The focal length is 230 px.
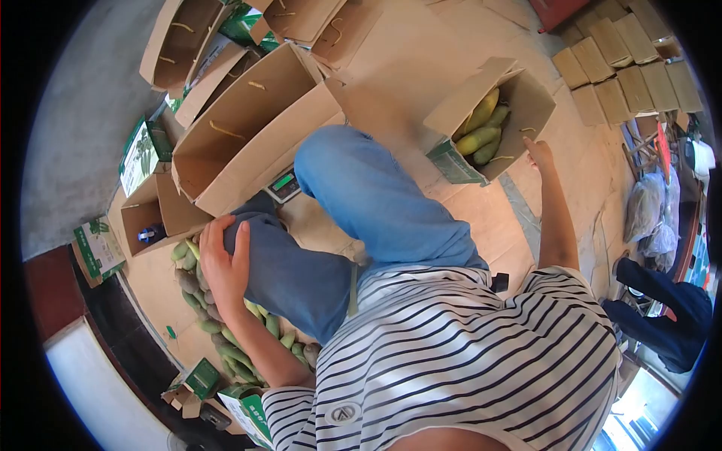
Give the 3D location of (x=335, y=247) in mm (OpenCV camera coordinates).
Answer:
(-128, 90, 761)

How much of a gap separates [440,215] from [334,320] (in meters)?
0.268

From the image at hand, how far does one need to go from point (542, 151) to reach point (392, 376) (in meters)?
0.512

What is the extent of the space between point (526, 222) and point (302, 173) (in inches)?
32.69

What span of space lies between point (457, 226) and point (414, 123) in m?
0.451

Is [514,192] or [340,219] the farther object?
[514,192]

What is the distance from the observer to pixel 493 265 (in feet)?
2.435

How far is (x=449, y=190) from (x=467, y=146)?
0.638ft

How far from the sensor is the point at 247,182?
40.2 cm

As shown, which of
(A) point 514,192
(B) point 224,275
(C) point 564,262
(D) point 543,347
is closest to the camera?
(D) point 543,347

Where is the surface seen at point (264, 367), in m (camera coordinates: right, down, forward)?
(-0.171, 0.230, 0.277)

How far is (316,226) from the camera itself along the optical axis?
0.755 meters

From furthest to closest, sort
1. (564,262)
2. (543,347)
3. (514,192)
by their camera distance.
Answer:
(514,192), (564,262), (543,347)

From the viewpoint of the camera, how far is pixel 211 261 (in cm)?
24.4

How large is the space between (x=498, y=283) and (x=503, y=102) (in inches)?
22.65

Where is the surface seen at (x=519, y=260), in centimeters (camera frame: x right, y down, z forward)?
(55.4, 15.4, 74.9)

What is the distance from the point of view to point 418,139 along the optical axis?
28.26 inches

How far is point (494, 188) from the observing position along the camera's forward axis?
2.434ft

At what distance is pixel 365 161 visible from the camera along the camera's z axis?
0.305 m

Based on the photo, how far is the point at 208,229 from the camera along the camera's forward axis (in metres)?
0.262

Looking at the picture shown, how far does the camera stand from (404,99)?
2.362 ft

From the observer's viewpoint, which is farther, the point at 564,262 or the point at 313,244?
the point at 313,244
